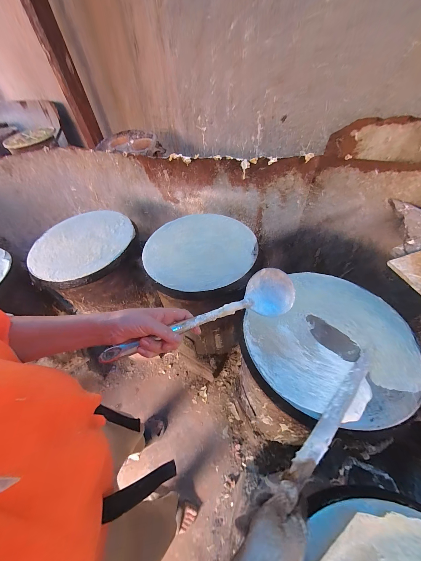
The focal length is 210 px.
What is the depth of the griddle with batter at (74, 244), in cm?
77.2
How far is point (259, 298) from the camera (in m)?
0.33
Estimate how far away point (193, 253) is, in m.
0.68
